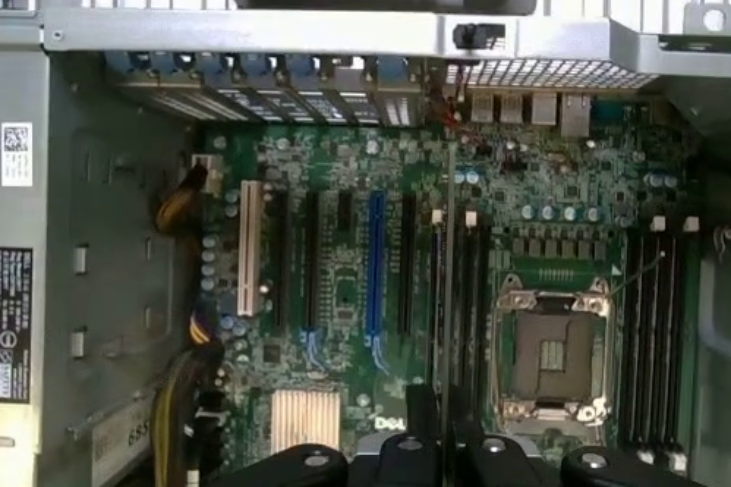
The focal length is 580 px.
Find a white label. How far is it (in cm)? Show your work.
Pixel: (16, 134)
Edges: (16, 123), (16, 185)
Span in pixels = 185 - 123 = 62 px
Physical span ~ 2.5 cm
Depth = focal length * physical span / span in pixels = 580 * 2.5 / 62 = 23.4 cm
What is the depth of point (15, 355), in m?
0.235
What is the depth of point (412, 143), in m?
0.373
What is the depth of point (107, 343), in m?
0.284
